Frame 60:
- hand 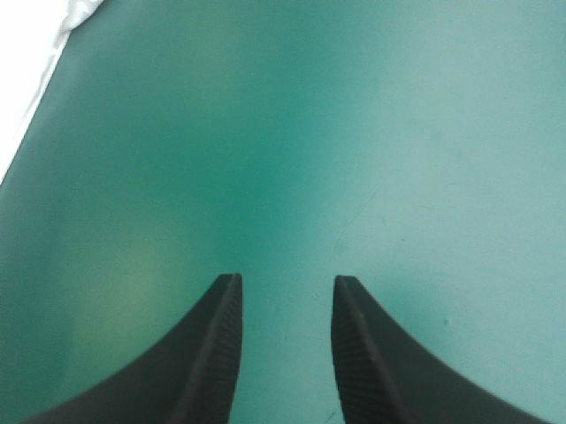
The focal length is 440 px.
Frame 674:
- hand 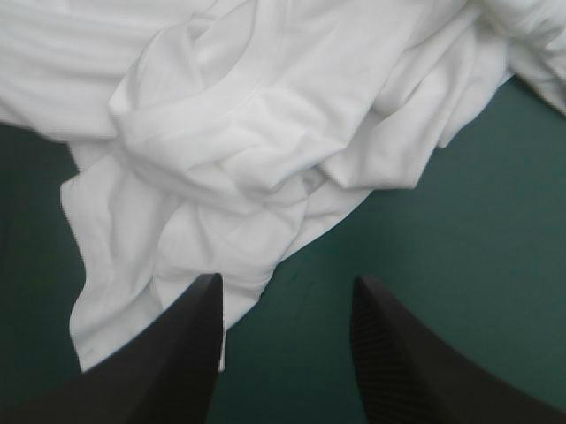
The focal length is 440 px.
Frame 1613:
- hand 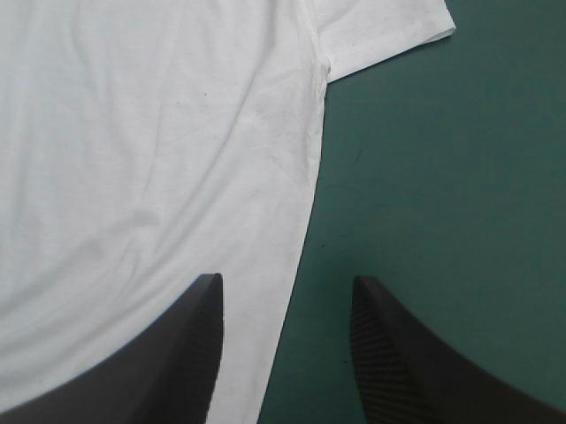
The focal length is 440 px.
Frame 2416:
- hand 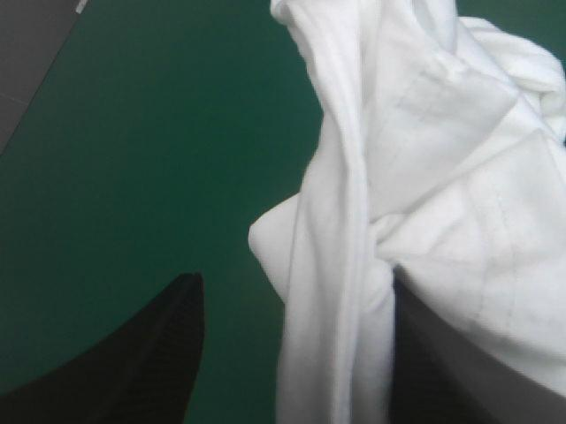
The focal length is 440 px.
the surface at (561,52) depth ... 19 cm
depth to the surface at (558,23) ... 19 cm
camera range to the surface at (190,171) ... 31 cm
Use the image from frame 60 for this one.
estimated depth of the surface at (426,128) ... 37 cm
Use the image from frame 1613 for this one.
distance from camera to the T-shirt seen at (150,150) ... 39 cm
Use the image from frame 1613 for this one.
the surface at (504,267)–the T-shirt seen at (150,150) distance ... 31 cm
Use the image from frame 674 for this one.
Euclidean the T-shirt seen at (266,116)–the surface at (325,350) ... 17 cm
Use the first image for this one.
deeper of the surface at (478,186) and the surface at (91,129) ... the surface at (91,129)
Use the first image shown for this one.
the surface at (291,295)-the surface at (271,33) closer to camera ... the surface at (291,295)
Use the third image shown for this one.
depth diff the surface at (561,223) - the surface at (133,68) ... -8 cm
